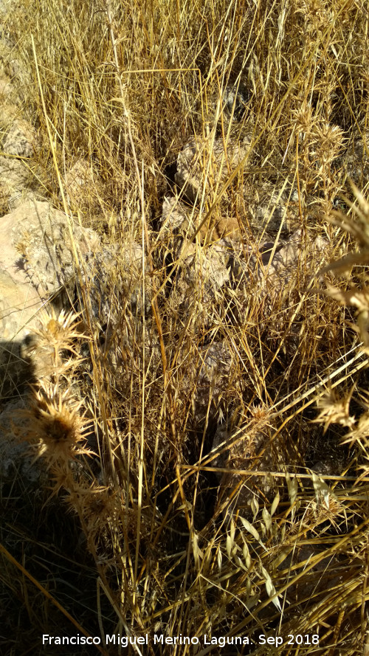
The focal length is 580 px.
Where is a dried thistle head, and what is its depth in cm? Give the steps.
Position in the image: (55, 426)
Endpoints: (42, 387), (67, 461)
Apparent size = √((67 - 42)² + (461 - 387)²) = 78 px
Physical size ≈ 4.0 cm
Distance from the camera = focal length · physical size / apparent size = 580 · 4.0 / 78 = 29.7 cm
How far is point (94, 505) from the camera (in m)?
0.369
